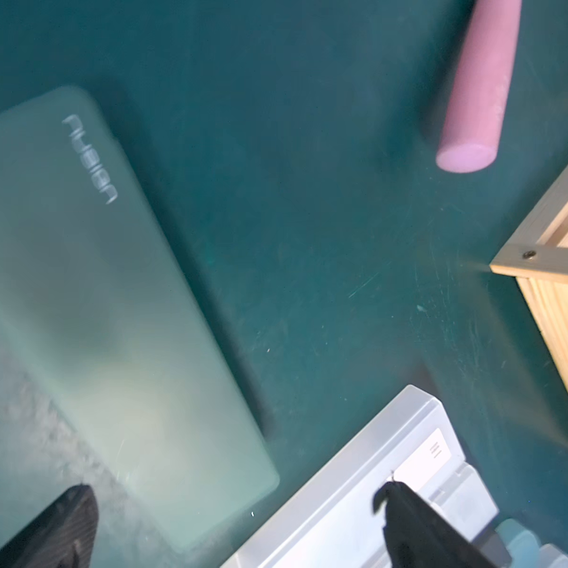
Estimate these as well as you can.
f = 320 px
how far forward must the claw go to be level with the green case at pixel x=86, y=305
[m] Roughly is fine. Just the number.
0.05
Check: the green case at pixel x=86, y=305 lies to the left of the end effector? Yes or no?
Yes.
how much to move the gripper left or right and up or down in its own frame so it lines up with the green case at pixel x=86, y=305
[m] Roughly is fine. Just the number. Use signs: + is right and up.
(-0.06, 0.03)
